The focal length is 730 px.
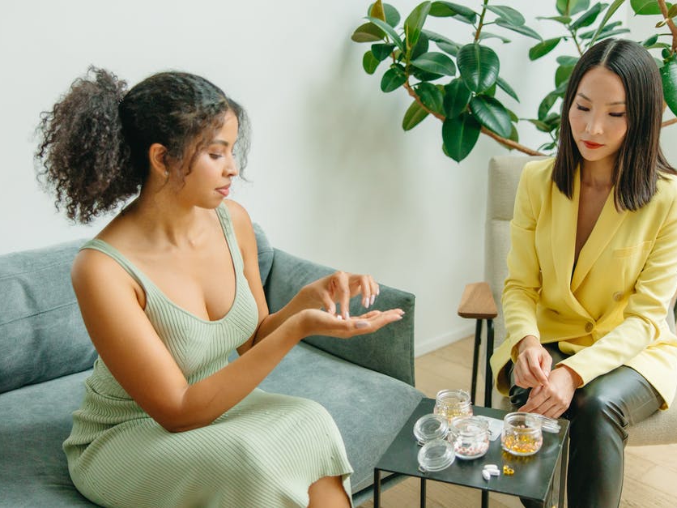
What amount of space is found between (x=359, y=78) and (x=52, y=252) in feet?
4.05

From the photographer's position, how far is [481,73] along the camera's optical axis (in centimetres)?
229

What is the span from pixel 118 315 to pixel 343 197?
1466 millimetres

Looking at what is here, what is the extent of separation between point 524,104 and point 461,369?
47.0 inches

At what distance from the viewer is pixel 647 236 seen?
172 centimetres

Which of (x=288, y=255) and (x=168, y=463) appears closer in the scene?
(x=168, y=463)

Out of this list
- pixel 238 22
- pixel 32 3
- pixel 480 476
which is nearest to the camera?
pixel 480 476

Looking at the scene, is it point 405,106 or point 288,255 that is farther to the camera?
point 405,106

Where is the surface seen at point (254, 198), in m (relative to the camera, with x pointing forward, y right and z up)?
(2.40, -0.27, 0.18)

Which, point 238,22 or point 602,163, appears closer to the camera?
point 602,163

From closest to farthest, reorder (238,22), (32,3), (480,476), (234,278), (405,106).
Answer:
(480,476), (234,278), (32,3), (238,22), (405,106)

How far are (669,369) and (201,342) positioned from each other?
1079 millimetres

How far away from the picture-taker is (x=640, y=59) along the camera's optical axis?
1.61 metres

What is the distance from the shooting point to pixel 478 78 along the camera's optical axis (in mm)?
2285

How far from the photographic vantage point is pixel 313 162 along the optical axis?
2.53 meters

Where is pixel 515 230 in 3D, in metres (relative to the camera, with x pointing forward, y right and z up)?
(1.89, 0.46, 0.06)

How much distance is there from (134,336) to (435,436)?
0.57 m

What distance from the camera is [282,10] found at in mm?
2322

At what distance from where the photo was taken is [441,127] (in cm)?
285

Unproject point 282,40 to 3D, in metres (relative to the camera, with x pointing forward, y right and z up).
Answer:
(2.35, -0.18, 0.68)

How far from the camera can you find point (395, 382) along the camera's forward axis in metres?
1.85

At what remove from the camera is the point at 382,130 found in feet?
8.89

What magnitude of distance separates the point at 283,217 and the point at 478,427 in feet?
4.33
